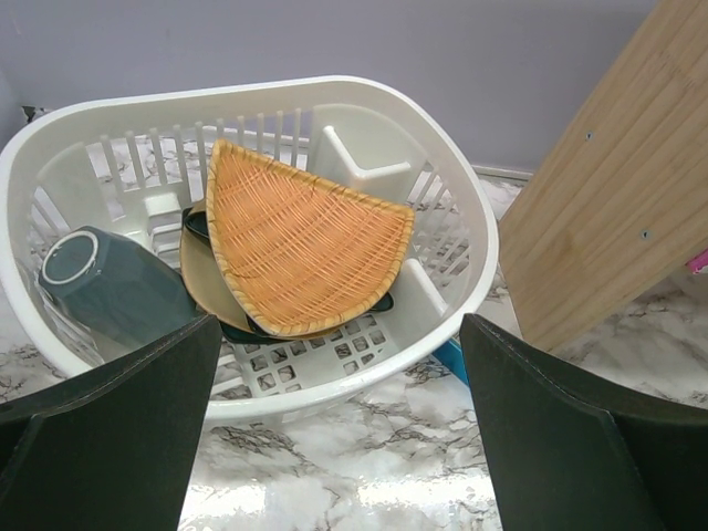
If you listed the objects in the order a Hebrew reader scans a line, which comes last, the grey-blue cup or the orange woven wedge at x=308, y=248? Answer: The grey-blue cup.
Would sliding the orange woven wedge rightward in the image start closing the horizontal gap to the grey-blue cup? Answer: No.
